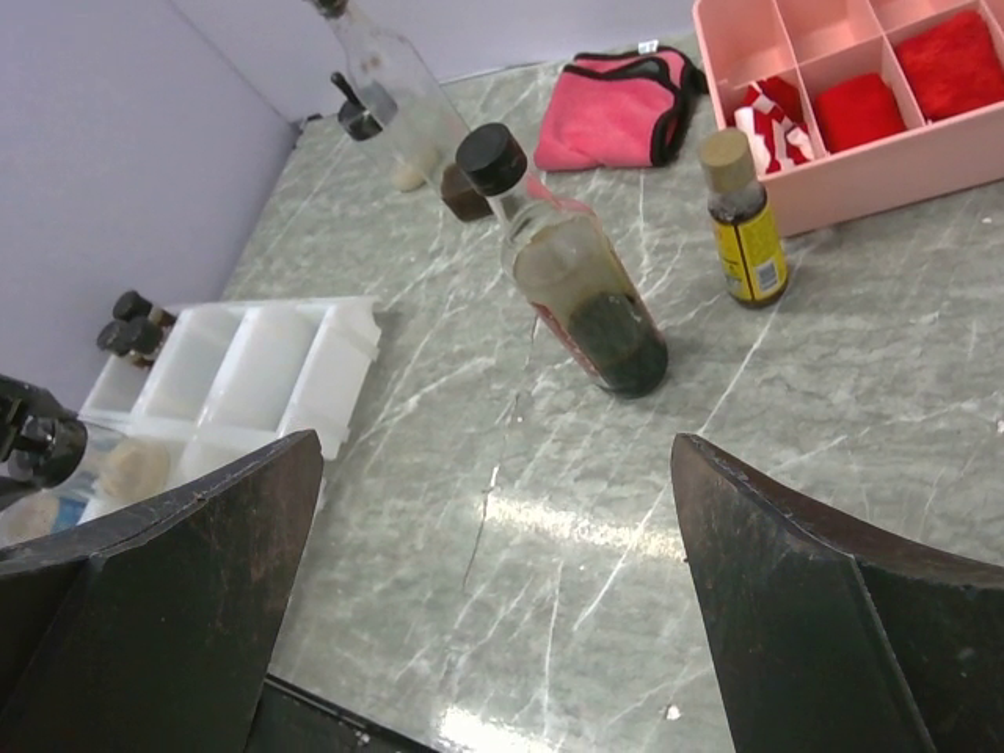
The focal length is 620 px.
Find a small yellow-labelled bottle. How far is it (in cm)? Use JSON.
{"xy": [750, 251], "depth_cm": 41.4}
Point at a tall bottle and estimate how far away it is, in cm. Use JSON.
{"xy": [559, 258], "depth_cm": 35.0}
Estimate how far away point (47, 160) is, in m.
0.704
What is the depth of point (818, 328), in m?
0.443
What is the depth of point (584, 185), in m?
0.614
